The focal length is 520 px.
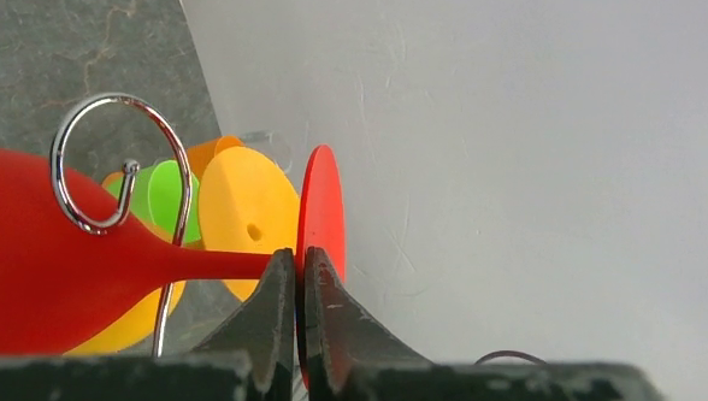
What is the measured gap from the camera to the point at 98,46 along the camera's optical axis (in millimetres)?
623

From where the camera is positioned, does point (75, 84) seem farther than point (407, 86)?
No

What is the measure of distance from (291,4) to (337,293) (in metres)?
0.805

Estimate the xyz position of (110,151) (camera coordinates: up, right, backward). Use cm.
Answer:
(6.0, -29.7, -60.8)

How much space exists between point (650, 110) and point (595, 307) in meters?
0.299

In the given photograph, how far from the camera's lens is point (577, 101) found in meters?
0.756

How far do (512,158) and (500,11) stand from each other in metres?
0.213

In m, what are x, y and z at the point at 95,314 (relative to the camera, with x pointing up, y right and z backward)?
(-0.033, -0.074, -0.144)

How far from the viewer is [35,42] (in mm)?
532

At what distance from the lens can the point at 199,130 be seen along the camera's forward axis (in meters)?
0.800

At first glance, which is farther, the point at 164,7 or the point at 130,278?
the point at 164,7

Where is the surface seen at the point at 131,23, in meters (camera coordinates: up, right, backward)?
(0.247, -0.310, -0.694)

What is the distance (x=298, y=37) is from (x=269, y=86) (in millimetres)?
94

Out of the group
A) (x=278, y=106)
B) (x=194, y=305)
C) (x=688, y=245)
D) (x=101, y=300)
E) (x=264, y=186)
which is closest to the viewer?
(x=101, y=300)

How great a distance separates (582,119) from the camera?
760 millimetres

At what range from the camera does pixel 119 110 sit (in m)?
0.636

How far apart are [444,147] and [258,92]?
32.6cm

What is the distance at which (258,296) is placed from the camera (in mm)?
100

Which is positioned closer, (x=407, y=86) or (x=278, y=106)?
(x=407, y=86)

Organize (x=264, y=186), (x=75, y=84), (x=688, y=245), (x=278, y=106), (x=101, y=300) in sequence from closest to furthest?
(x=101, y=300), (x=264, y=186), (x=75, y=84), (x=688, y=245), (x=278, y=106)

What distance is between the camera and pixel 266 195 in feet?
0.803

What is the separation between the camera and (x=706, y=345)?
78.8 centimetres

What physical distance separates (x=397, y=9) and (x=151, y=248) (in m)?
0.720
